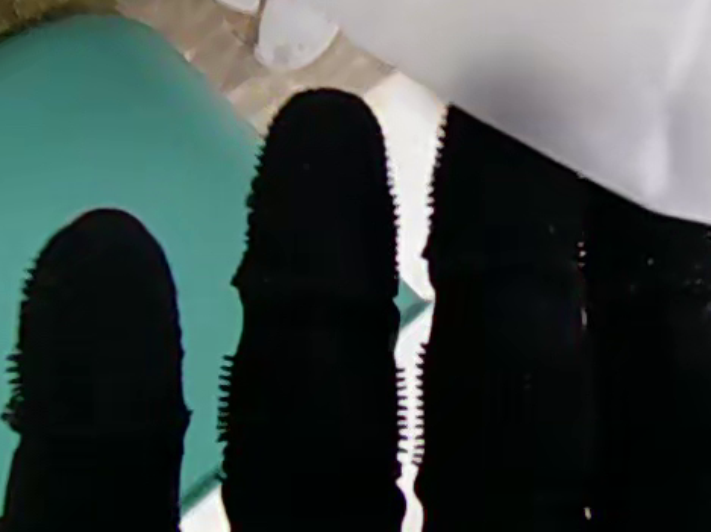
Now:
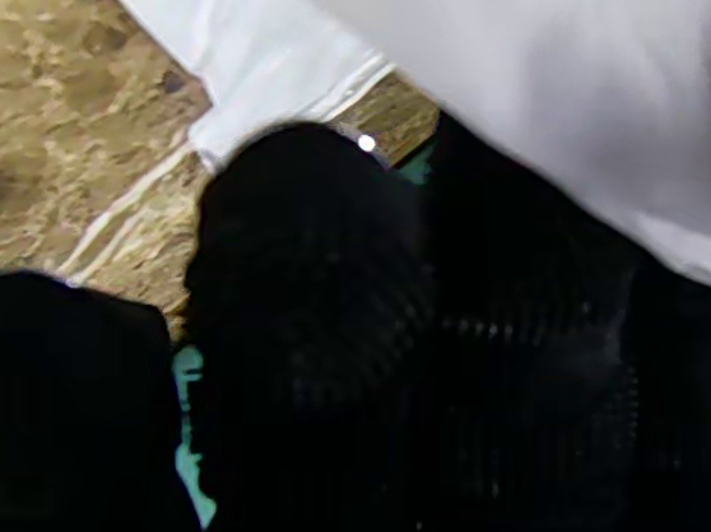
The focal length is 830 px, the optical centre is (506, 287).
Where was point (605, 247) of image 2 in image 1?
moved
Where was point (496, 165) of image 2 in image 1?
moved
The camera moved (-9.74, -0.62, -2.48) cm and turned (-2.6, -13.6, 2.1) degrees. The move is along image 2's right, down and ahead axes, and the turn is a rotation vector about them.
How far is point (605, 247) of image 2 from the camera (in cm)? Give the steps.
Same point in image 1: it moved, so can't triangulate
Depth ≈ 9.2 cm
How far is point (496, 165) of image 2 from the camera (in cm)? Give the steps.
Same point in image 1: it moved, so can't triangulate
Depth ≈ 9.2 cm
